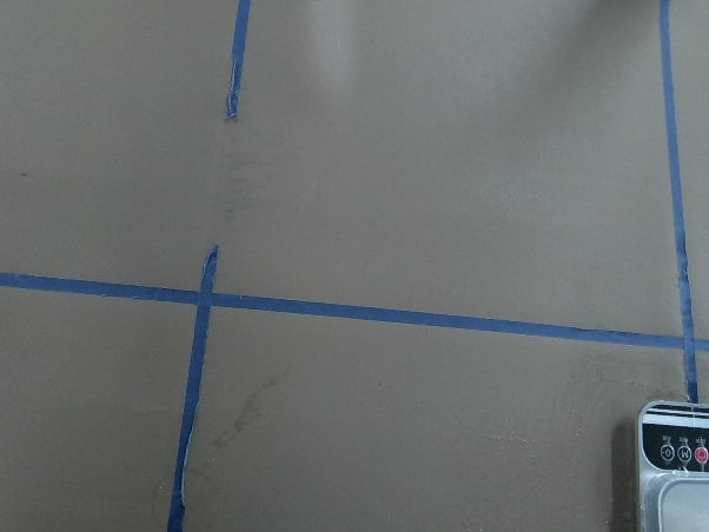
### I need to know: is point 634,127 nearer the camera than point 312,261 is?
Nope

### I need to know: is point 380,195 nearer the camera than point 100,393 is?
Nope

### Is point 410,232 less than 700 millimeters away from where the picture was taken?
Yep

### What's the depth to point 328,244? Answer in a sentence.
I'd estimate 434 millimeters.

